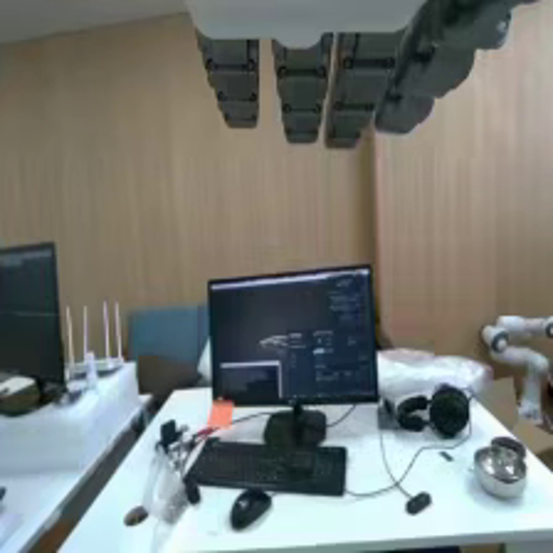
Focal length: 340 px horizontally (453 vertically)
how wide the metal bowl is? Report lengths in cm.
Looks like 10.9 centimetres.
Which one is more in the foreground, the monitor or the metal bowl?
The nearer one is the metal bowl.
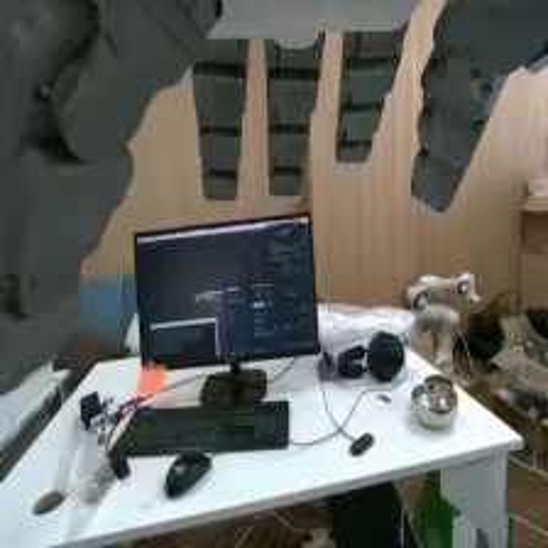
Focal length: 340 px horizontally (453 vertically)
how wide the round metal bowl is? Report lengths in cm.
Looks like 10.1 centimetres.
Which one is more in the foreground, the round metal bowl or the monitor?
The nearer one is the round metal bowl.
